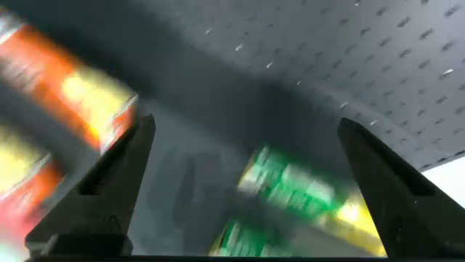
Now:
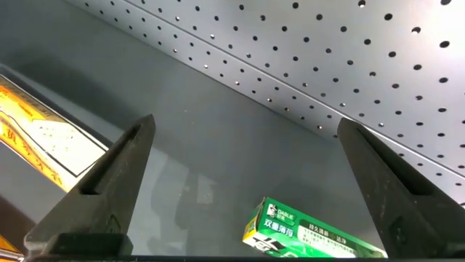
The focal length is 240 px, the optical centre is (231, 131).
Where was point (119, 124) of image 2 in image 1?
[130, 89]
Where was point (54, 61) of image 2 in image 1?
[68, 33]
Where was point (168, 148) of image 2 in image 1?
[174, 111]
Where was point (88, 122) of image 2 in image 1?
hidden
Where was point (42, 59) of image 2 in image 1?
[57, 31]
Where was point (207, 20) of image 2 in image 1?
out of view
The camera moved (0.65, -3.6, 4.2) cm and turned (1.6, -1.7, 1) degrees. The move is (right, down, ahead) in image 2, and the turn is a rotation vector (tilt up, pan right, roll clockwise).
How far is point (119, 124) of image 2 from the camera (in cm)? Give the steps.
Same point in image 1: (130, 89)
Lens distortion: small
Corrected for the turn = (130, 89) rotated by (-1.6, 1.7, -1) degrees = (138, 98)
Disparity in y = 98 − 124 = -26 px
Pixels from centre = 98 − 131 = -33 px
Depth = (focal length × move down − pixels from centre × move ahead) ÷ disparity = (240 × (-3.6) − (-33) × 4.2) ÷ (-26) = (-864 − (-138.6)) ÷ (-26) = -725.4 ÷ (-26) = 27.9 cm
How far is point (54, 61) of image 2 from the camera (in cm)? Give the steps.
Same point in image 1: (68, 33)
Lens distortion: small
Corrected for the turn = (68, 33) rotated by (-1.6, 1.7, -1) degrees = (78, 45)
Disparity in x = 78 − 54 = 24 px
Pixels from centre = 78 − 231 = -153 px
Depth = (focal length × move right − pixels from centre × move ahead) ÷ disparity = (240 × 0.65 − (-153) × 4.2) ÷ 24 = (156 − (-642.6)) ÷ 24 = 798.6 ÷ 24 = 33.3 cm
